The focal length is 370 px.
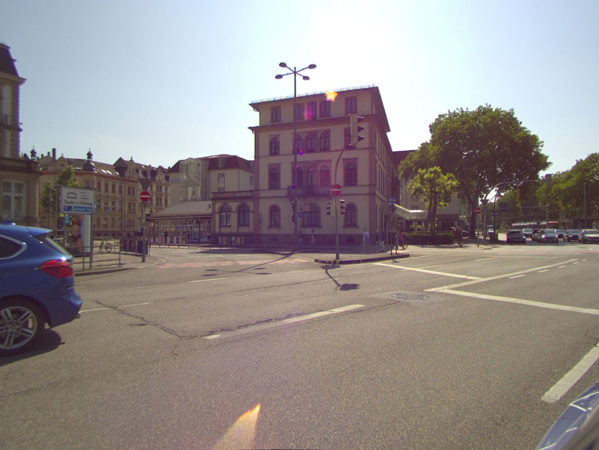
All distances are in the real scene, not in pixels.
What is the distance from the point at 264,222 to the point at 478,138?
32.0 meters

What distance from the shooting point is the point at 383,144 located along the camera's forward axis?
158ft

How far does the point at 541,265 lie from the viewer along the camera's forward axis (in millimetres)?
15247

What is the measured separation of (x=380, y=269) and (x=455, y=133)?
154 feet

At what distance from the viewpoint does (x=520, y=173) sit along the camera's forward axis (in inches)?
2079

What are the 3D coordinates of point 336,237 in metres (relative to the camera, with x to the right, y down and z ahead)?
(3.92, 1.29, 39.79)

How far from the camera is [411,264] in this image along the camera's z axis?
1627 cm

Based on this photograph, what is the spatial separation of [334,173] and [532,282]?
30656 mm

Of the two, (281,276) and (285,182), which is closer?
(281,276)

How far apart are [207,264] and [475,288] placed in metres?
12.5

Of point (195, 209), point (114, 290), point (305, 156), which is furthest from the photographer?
point (195, 209)

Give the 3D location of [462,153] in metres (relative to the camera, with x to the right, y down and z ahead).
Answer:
(22.12, -9.33, 51.62)

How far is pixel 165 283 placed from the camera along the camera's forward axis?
11.3 m

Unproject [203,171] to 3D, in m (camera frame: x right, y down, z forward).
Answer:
(-19.83, -10.62, 75.64)

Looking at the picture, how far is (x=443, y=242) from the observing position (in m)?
38.8

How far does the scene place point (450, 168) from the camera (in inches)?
2024

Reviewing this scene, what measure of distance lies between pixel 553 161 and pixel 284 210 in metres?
41.6

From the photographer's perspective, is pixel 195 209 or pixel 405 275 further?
pixel 195 209

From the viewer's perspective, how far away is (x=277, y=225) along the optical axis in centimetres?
4216

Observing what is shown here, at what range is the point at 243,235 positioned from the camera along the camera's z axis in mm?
43922

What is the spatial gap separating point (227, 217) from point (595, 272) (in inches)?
1489

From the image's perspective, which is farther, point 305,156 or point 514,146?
point 514,146

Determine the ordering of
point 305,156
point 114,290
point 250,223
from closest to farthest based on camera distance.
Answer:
1. point 114,290
2. point 305,156
3. point 250,223
